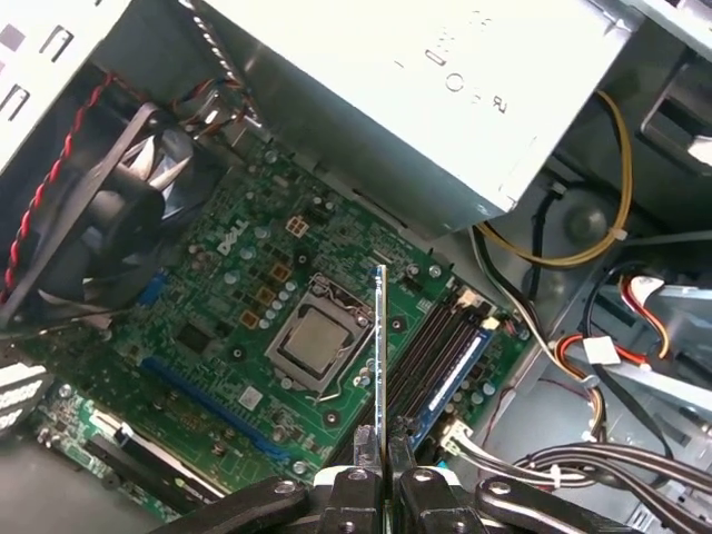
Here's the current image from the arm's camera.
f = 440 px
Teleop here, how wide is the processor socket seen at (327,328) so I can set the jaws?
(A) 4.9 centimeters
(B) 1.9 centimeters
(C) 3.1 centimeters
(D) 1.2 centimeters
(A) 4.9 centimeters
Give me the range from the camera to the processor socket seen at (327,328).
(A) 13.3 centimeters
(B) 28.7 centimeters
(B) 28.7 centimeters
